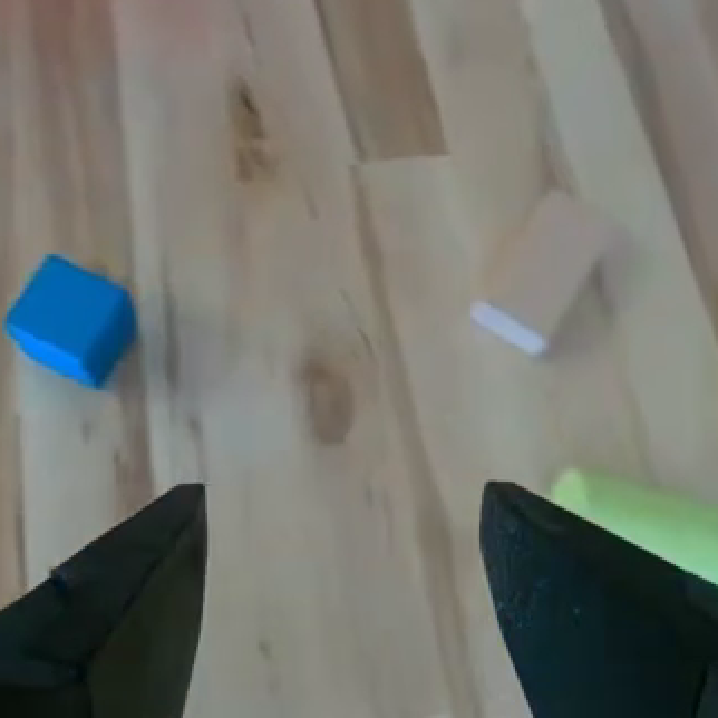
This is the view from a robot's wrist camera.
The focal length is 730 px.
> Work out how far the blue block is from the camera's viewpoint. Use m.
Its depth is about 0.236 m.
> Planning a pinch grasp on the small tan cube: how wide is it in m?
Approximately 0.034 m.
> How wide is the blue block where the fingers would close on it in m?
0.039 m
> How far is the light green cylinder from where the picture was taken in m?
Somewhere near 0.234 m.
